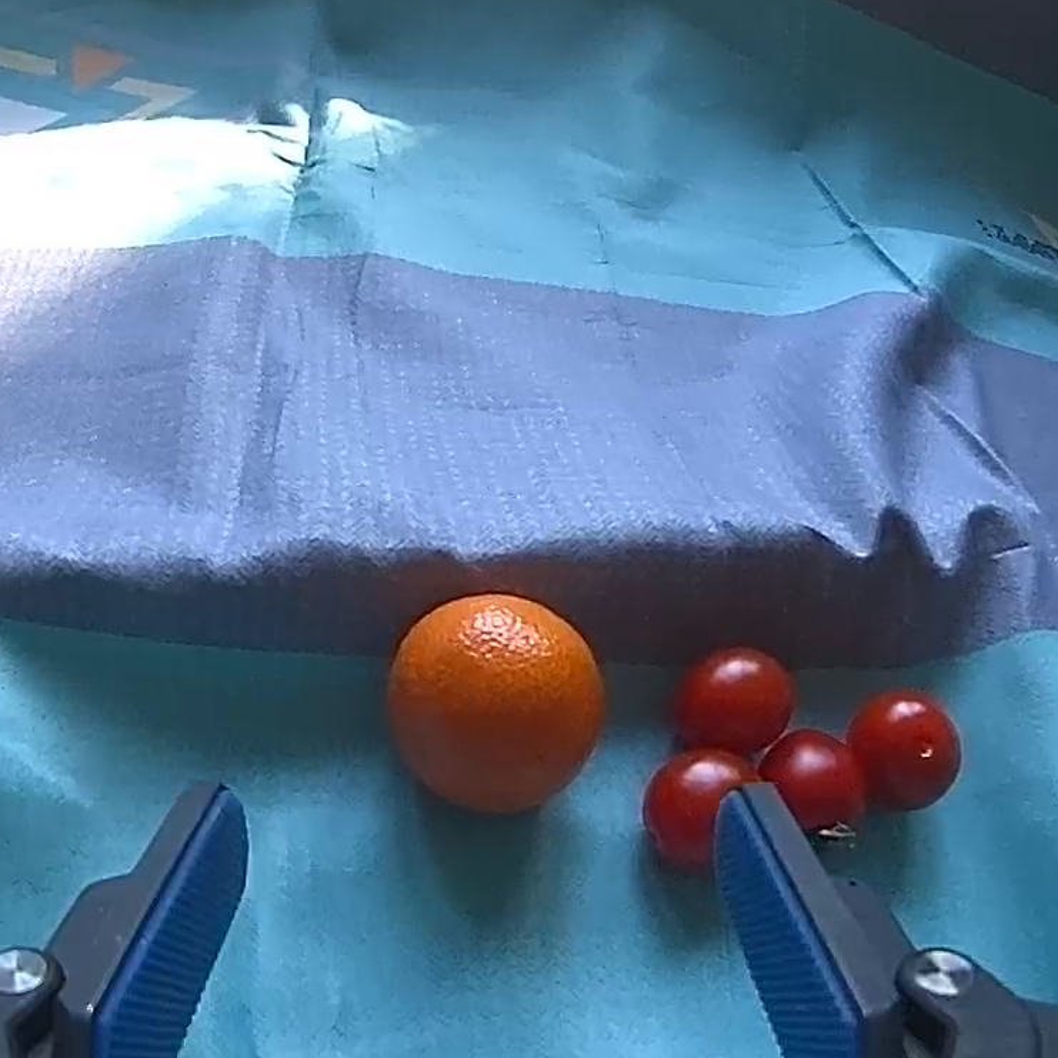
In reality, the orange at column 494, row 688 is 43 mm wide.
